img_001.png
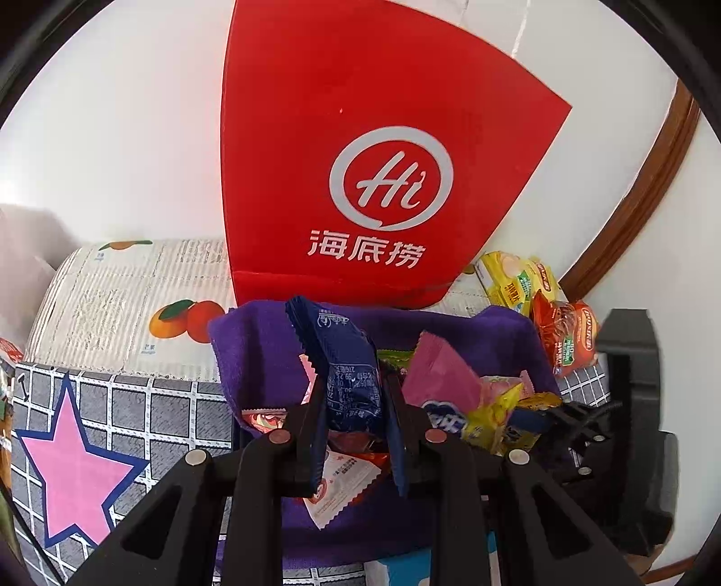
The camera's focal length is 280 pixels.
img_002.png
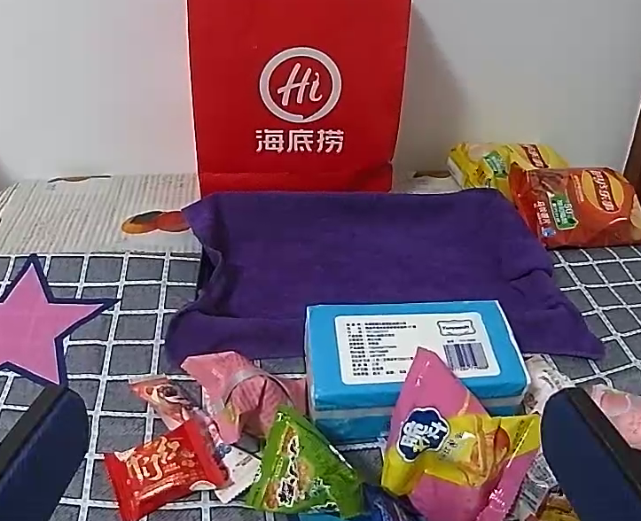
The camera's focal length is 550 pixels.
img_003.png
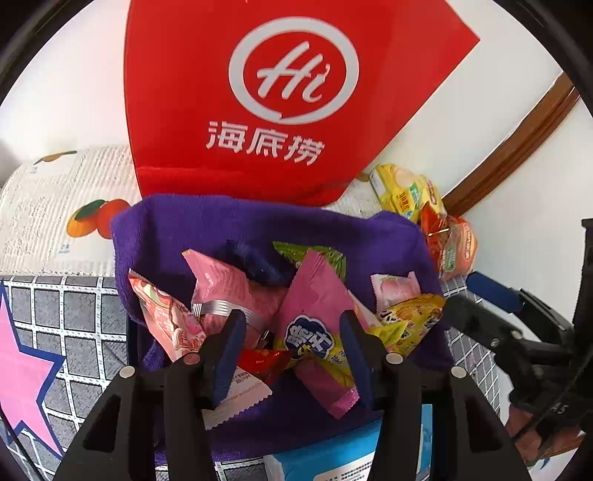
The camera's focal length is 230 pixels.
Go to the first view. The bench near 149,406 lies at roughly 17 cm from the camera.
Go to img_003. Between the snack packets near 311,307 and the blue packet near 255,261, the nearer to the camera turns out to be the snack packets.
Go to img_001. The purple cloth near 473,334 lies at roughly 29 cm from the camera.
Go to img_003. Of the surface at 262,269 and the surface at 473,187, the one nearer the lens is the surface at 262,269.
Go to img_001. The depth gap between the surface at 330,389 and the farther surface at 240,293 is 15 cm.
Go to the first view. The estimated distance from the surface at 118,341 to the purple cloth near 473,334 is 38 cm.
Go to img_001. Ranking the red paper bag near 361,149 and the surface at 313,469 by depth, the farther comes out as the red paper bag near 361,149.
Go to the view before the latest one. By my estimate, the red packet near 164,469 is 33 cm from the camera.
